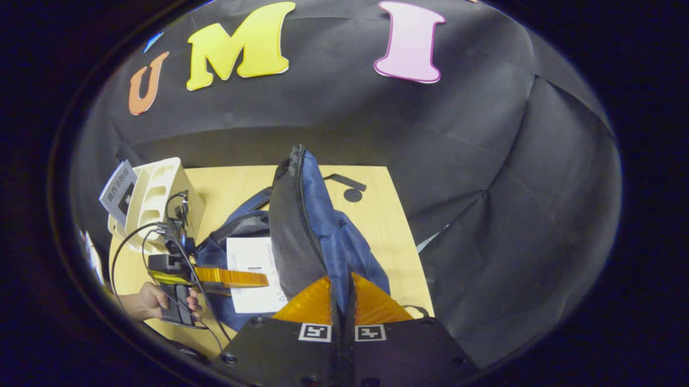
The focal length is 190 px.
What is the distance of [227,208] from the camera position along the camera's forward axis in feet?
1.593

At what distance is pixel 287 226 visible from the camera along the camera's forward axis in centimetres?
15.5

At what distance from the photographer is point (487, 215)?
0.615 meters

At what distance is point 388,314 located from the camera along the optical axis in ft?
0.258

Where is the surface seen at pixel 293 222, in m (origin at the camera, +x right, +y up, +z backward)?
(-0.041, -0.026, -0.146)

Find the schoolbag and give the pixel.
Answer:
[345, 241]

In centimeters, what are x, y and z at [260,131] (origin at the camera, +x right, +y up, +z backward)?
(-24.7, 21.3, -50.1)

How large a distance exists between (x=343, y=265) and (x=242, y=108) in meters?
0.545

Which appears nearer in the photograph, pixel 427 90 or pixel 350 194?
pixel 427 90

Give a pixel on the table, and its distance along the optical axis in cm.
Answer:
(379,213), 53.0 cm

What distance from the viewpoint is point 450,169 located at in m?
0.601

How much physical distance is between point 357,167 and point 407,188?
0.212 m

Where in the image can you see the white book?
[247,253]

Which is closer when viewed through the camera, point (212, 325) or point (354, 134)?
point (212, 325)

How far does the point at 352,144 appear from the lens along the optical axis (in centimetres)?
58.0

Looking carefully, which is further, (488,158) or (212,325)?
(488,158)

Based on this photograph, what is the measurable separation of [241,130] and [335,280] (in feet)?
1.840

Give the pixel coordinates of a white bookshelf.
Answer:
(158, 198)

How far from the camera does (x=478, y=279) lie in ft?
2.002

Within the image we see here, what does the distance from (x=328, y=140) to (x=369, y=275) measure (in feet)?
1.428

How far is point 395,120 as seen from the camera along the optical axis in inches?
19.57
